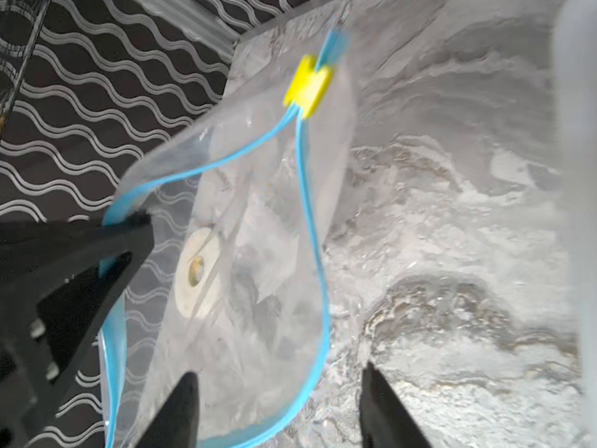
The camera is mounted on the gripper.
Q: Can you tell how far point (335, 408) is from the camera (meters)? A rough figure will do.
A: 0.34 m.
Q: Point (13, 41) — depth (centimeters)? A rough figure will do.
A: 47 cm.
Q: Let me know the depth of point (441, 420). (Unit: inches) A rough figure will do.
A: 11 in.
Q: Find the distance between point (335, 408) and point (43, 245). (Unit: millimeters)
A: 285 mm.
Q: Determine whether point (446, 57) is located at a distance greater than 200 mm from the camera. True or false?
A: True.
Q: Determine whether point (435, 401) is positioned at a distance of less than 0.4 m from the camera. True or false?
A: True.
